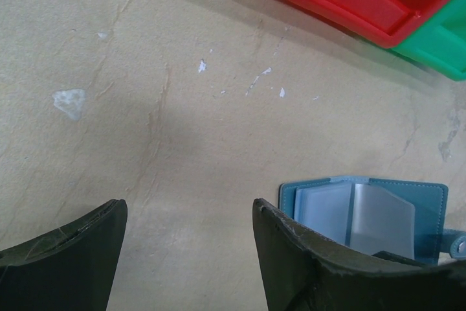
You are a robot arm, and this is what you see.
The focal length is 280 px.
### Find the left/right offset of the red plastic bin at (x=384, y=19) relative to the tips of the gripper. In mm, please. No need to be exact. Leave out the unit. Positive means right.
+141

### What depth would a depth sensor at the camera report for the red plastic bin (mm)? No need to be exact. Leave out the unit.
202

